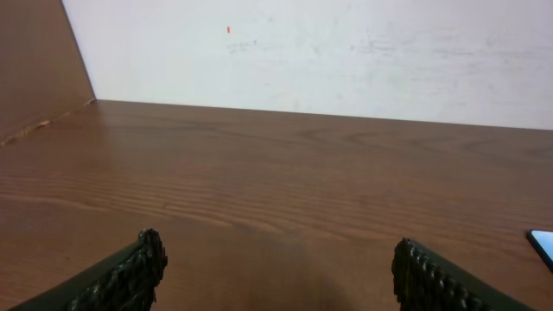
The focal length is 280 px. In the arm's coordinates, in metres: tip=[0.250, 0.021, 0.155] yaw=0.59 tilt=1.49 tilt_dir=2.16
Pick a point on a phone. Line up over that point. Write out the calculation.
Phone: at (540, 238)
Where the gripper would land: below the picture
Offset right in the picture: about 0.293 m
Offset up in the picture: about 0.154 m
Picture right, in the arm's axes = (cos(yaw), sin(yaw)) = (cos(0.59), sin(0.59)) = (0.831, 0.556)
Picture up, in the arm's axes = (-sin(yaw), cos(yaw)) = (-0.556, 0.831)
Move = offset right * picture right + offset up * picture up = 0.293 * (0.831, 0.556) + 0.154 * (-0.556, 0.831) = (0.158, 0.291) m
New position = tip + move = (0.250, 0.021) + (0.158, 0.291) = (0.408, 0.312) m
Length of the move = sqrt(0.158^2 + 0.291^2) = 0.331 m
Lined up already (within 0.02 m)? 0.331 >= 0.02, so no
